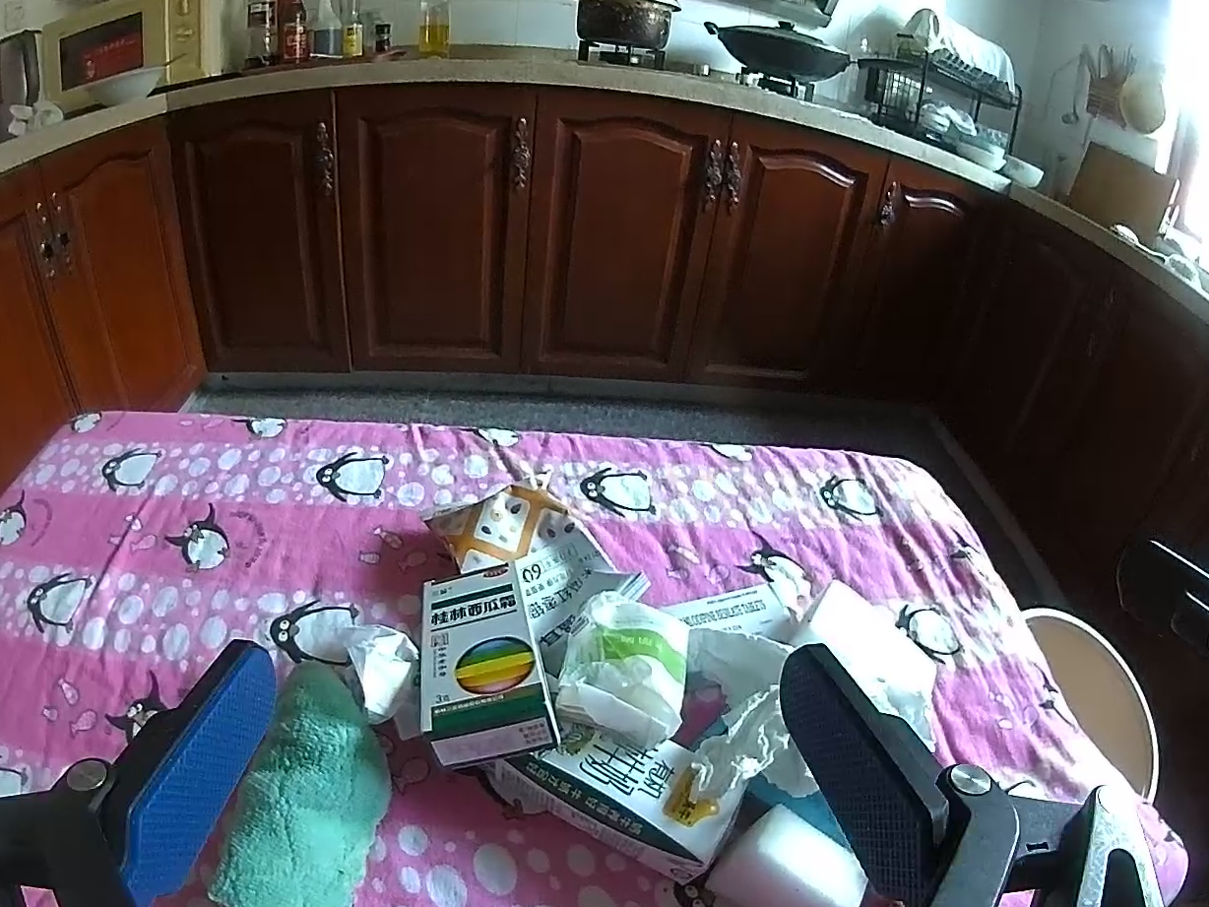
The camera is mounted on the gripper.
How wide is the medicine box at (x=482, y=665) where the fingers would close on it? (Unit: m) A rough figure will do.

0.05 m.

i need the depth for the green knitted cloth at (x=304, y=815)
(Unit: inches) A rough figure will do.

8 in.

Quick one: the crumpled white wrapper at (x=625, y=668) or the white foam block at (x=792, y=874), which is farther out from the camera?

The crumpled white wrapper.

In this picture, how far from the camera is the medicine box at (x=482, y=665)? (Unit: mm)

244 mm.

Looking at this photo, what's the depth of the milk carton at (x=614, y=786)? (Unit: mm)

229 mm.

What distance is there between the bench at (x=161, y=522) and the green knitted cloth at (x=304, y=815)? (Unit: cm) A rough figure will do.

26 cm.

